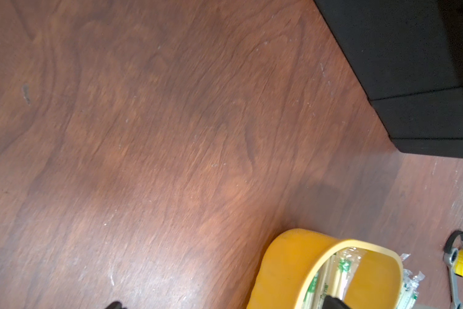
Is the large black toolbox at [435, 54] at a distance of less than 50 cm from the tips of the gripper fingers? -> yes
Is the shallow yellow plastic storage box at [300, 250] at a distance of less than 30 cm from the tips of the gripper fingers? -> yes
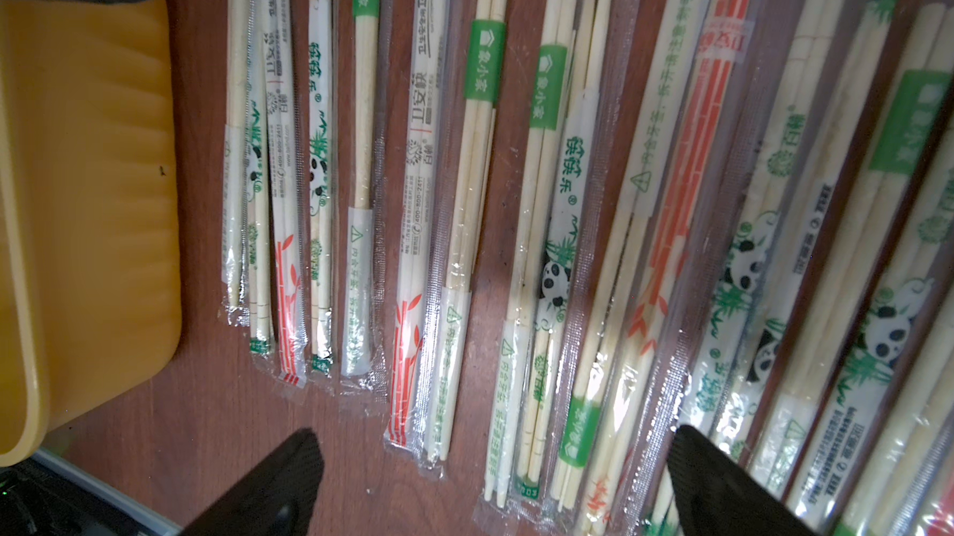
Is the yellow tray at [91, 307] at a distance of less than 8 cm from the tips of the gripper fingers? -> no
